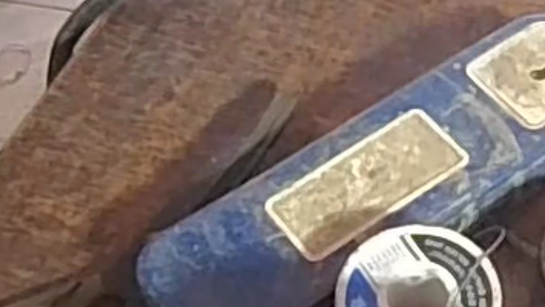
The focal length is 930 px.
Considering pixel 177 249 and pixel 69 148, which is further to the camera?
pixel 69 148

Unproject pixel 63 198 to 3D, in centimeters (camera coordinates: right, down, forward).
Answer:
(-8.5, 1.8, 40.0)

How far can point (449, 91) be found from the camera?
365 mm

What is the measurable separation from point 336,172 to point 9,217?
14.0 cm

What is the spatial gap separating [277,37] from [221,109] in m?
0.047

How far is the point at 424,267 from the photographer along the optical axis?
304mm

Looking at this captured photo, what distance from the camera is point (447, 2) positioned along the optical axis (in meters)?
0.441

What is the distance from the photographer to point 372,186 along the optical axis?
34.5 centimetres

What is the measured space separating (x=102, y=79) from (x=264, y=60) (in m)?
0.075

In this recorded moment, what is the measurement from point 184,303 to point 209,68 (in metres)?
0.139

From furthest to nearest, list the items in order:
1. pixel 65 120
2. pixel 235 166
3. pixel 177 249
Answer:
1. pixel 65 120
2. pixel 235 166
3. pixel 177 249

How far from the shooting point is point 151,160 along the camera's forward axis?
16.05 inches

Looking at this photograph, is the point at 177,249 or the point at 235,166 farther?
the point at 235,166

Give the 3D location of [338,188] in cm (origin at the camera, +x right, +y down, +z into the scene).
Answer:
(2.5, 1.3, 34.6)

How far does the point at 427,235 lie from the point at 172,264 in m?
0.090

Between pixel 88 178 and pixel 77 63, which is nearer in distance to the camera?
pixel 88 178

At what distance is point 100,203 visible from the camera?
0.397 meters

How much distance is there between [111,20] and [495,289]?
0.246 m

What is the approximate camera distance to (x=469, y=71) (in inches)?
14.54

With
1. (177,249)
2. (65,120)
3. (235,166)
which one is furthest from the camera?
(65,120)

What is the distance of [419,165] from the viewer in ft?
1.141

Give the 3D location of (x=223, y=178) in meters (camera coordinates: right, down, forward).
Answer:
(-0.019, 0.010, 0.381)

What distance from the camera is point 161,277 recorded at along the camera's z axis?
1.095 ft
